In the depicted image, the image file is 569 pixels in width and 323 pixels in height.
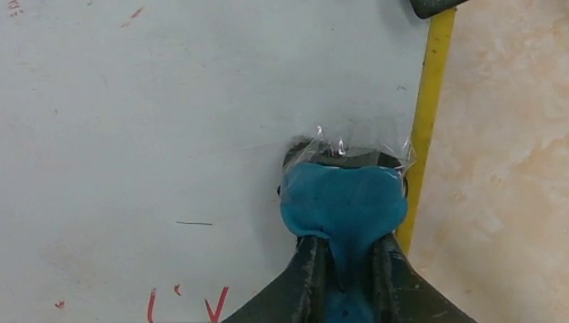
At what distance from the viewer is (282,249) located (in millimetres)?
167

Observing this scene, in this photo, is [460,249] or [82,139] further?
[460,249]

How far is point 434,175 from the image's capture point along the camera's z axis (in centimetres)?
32.8

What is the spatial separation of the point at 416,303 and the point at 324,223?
1.87 inches

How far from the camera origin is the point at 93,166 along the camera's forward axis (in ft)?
0.51

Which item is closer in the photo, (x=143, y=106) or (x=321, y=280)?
(x=321, y=280)

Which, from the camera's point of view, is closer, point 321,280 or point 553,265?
point 321,280

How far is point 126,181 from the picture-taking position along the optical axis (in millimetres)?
158

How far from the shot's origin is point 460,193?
1.055 feet

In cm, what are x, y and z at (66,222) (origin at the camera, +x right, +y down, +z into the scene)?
(-7.0, 2.0, 16.8)

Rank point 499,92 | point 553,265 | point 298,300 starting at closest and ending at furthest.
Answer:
1. point 298,300
2. point 553,265
3. point 499,92

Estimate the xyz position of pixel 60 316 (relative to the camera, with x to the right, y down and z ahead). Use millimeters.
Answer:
(-82, 58, 192)

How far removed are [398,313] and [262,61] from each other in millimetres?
77

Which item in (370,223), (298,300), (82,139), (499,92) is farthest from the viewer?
(499,92)

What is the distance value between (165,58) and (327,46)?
43mm

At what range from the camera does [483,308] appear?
0.29m

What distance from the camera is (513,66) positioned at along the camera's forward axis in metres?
0.35

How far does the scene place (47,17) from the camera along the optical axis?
0.436ft

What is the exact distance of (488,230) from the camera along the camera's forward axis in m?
0.31

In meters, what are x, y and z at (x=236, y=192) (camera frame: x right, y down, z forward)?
(-0.014, 0.010, 0.156)

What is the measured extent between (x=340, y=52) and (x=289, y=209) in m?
0.04

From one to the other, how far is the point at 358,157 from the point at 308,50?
3.1 cm
